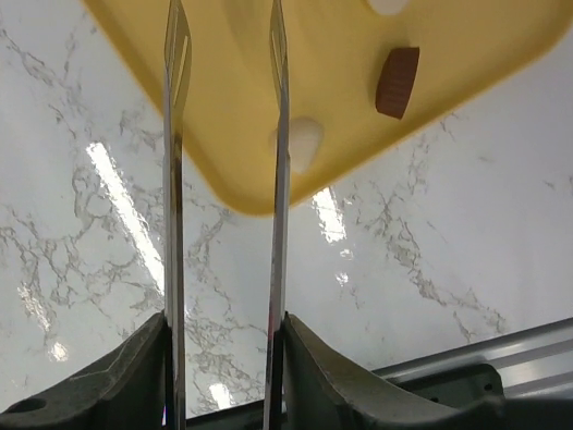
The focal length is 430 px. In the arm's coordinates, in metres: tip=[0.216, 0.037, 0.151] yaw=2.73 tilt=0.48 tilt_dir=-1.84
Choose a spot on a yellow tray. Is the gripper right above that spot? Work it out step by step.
Yellow tray: at (474, 43)
Spot straight below the gripper: (239, 217)
Offset right in the image ~ 0.129 m
Offset up in the image ~ 0.100 m
Image right, in the arm's axes = (cos(yaw), sin(yaw)) = (cos(2.73), sin(2.73)) = (-0.916, 0.400)
Image up, in the arm's axes = (-sin(yaw), cos(yaw)) = (-0.400, -0.916)
Move = offset right * image right + offset up * image up = 0.129 * (-0.916, 0.400) + 0.100 * (-0.400, -0.916) = (-0.158, -0.040) m
Target = tip + move = (0.216, 0.037) + (-0.158, -0.040) = (0.058, -0.003) m
Length of the move = sqrt((-0.158)**2 + (-0.040)**2) = 0.163 m
Lined up (within 0.02 m)? 0.163 >= 0.02, so no
